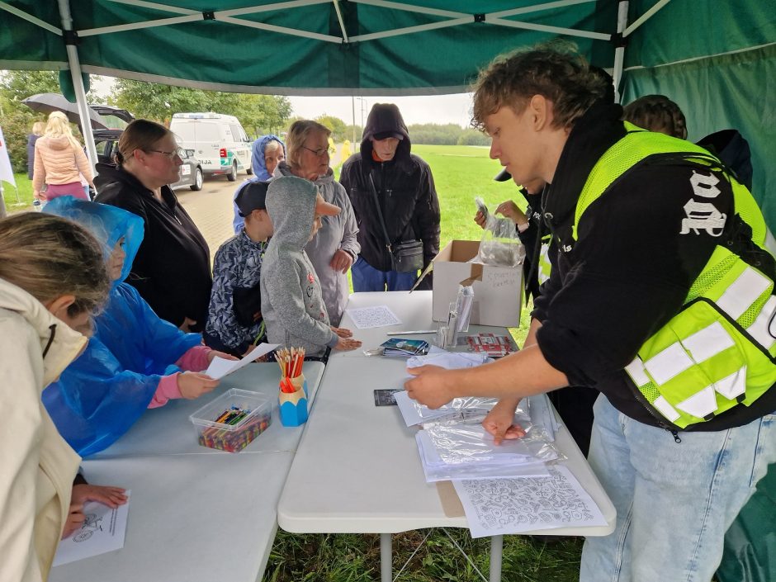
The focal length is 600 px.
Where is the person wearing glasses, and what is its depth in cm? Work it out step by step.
Position in the image: (163, 221)
Edge pixels: (130, 124), (191, 330)
Span in pixels = sqrt((191 - 130)^2 + (330 - 124)^2) = 215 px
True span: about 77.9 cm
Distance from the camera = focal length * true span / span in pixels = 600 * 77.9 / 215 = 217.4 cm
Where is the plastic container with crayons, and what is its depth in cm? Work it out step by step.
Position in the image: (232, 420)
Edge pixels: (196, 433), (272, 404)
Span in pixels = sqrt((272 - 196)^2 + (433 - 404)^2) = 81 px
True span: about 20.1 cm
Distance from the camera = focal length * true span / span in pixels = 600 * 20.1 / 81 = 148.9 cm
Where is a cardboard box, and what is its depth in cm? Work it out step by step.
Position in the image: (483, 282)
Edge pixels: (433, 261), (519, 310)
Span in pixels = sqrt((519 - 433)^2 + (310 - 261)^2) = 99 px
True span: about 33.8 cm
Distance from the camera = focal length * true span / span in pixels = 600 * 33.8 / 99 = 204.8 cm
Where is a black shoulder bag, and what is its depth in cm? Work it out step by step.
Position in the image: (404, 248)
Edge pixels: (369, 174), (414, 272)
Span in pixels = sqrt((414 - 369)^2 + (272 - 174)^2) = 108 px
True span: about 50.3 cm
Distance from the camera = focal length * true span / span in pixels = 600 * 50.3 / 108 = 279.4 cm
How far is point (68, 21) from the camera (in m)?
2.548
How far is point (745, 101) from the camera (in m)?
1.867
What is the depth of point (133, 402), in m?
1.468
